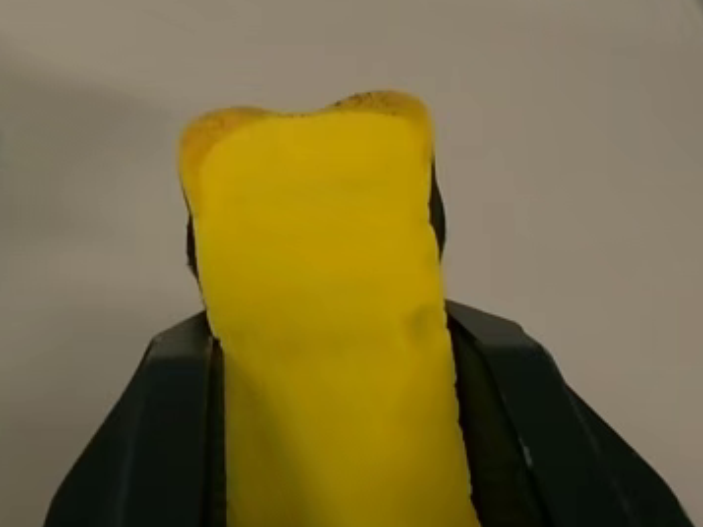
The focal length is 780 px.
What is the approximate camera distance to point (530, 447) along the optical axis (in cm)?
6.9

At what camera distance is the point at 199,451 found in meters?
0.066

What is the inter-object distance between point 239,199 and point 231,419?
25 mm

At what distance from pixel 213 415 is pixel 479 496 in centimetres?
2.7

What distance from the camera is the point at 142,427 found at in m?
0.068

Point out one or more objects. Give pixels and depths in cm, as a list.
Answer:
- eraser (341,404): 7.7 cm

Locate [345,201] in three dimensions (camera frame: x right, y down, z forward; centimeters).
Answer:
(-0.1, -0.7, 8.8)

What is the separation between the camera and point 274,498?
0.243ft

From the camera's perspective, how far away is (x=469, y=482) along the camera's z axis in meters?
0.077

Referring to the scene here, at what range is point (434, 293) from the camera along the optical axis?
8.6 centimetres

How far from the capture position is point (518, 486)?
6.9 centimetres

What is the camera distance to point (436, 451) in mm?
77

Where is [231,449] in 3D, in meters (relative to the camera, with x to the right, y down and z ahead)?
(-0.012, 0.018, 0.076)

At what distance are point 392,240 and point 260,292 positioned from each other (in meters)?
0.016
